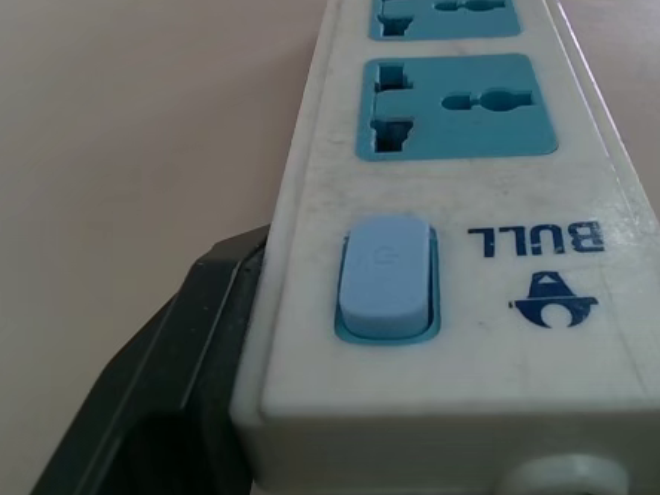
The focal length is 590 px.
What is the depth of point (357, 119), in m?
0.10
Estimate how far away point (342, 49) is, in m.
0.12
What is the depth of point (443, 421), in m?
0.06
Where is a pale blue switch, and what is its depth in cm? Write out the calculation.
Location: (387, 275)
Opposite edges: (339, 278), (434, 278)
Span in the image = 434 - 339 = 95 px
True span ≈ 1.1 cm
Distance = focal length * true span / span in the image = 590 * 1.1 / 95 = 6.8 cm
